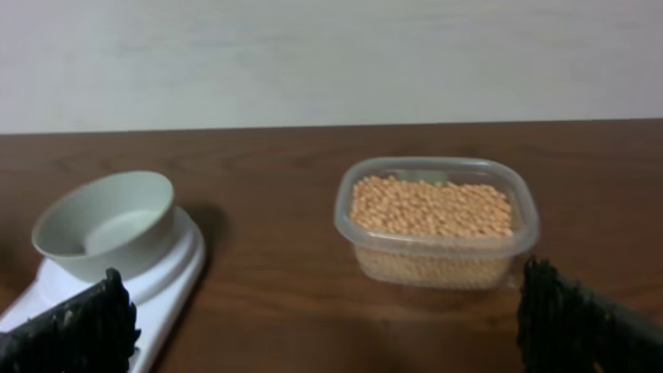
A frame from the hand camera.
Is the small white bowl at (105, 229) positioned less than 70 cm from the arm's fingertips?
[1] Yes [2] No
1
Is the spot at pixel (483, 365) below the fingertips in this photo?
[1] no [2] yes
2
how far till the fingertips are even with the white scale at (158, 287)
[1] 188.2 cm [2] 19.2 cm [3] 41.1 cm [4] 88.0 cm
2
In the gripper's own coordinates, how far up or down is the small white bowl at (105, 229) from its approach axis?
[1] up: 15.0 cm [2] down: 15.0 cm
2
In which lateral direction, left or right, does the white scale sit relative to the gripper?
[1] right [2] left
2
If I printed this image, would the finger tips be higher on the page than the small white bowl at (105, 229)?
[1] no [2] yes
1
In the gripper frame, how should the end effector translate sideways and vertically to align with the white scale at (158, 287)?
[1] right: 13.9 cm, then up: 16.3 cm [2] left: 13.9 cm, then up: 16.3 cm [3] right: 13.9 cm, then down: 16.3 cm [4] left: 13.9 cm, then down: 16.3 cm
4
